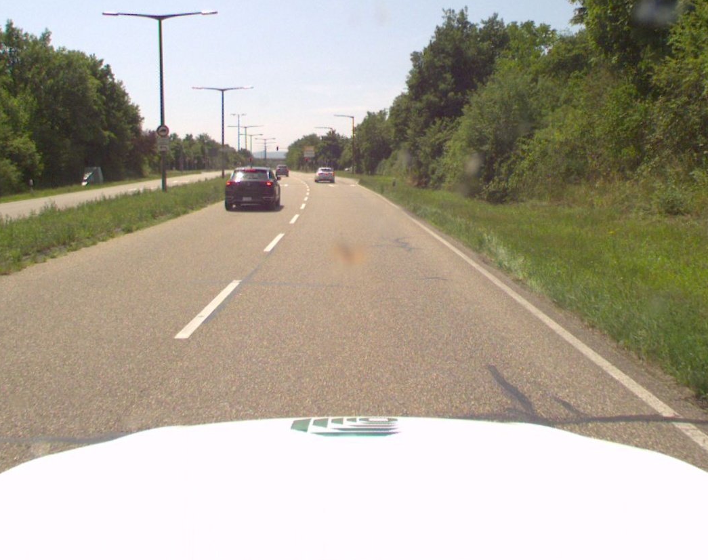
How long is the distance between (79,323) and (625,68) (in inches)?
802

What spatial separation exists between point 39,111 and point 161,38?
2845cm

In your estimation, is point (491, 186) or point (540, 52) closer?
point (491, 186)

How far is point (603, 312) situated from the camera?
6.49m

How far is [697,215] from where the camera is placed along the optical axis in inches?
597

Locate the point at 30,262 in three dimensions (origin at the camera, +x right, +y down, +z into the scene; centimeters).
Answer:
(-531, -31, 1068)

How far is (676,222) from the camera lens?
15249mm

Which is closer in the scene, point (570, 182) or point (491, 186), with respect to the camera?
point (570, 182)

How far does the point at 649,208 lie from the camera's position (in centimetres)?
1695

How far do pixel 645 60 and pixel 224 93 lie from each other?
48.5m

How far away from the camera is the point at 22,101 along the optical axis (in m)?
47.2

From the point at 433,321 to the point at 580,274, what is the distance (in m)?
3.07

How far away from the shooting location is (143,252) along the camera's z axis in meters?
12.2

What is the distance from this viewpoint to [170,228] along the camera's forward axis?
655 inches

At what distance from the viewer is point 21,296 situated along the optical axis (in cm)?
816

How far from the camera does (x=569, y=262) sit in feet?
30.7

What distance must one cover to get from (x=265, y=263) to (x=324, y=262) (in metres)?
0.96

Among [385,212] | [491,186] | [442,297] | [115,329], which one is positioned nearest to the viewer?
[115,329]

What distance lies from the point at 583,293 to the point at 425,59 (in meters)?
43.7

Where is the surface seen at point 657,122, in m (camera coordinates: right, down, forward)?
(8.78, -4.55, 18.88)

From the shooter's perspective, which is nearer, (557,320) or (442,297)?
(557,320)

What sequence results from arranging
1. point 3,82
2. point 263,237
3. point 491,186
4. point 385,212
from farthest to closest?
1. point 3,82
2. point 491,186
3. point 385,212
4. point 263,237

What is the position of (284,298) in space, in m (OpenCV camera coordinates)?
(-0.84, 0.19, 7.95)
